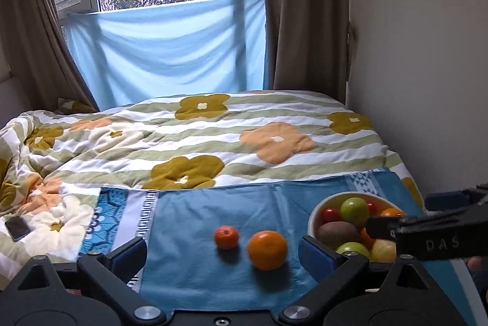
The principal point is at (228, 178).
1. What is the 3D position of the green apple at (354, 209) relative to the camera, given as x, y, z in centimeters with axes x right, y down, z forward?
(20.9, 4.4, 36.4)
